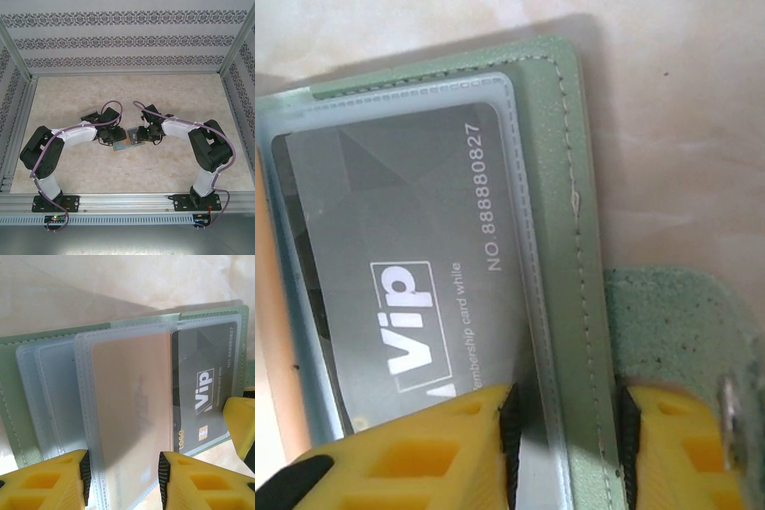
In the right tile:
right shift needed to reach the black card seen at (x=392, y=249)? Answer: no
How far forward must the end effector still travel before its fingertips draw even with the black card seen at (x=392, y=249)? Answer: approximately 1.4 cm
